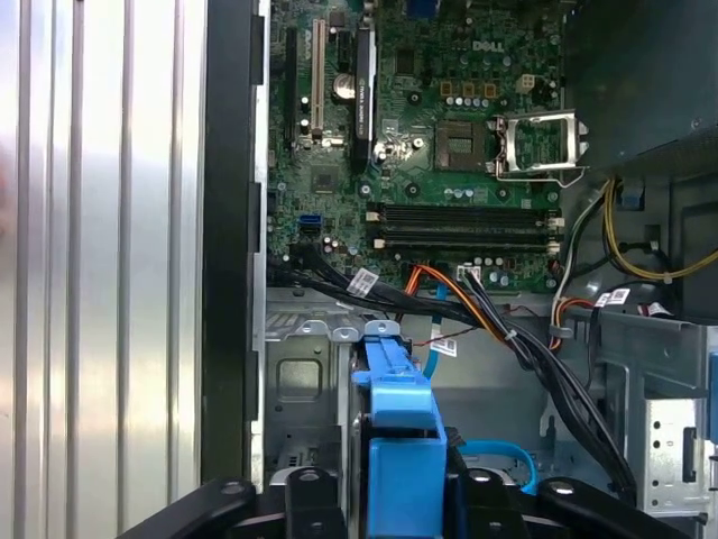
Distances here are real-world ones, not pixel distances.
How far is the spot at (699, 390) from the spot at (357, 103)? 10.0 inches.
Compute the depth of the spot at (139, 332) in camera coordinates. 14.2 inches.
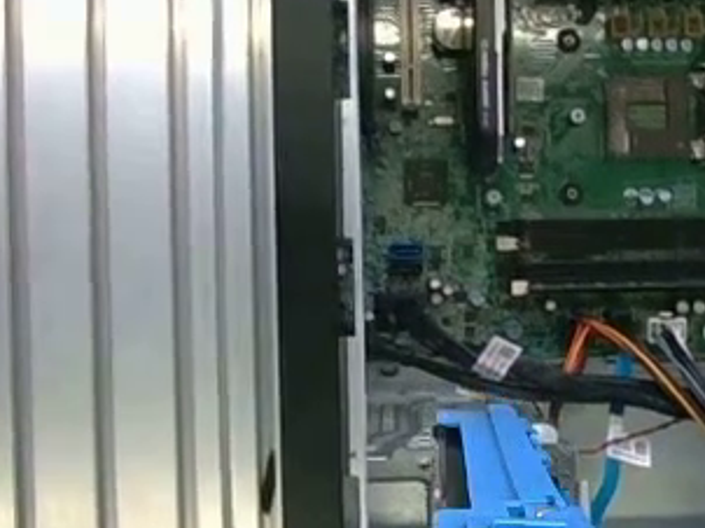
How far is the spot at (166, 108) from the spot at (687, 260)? 10.5 inches.
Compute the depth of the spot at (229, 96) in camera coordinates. 18.8 inches.
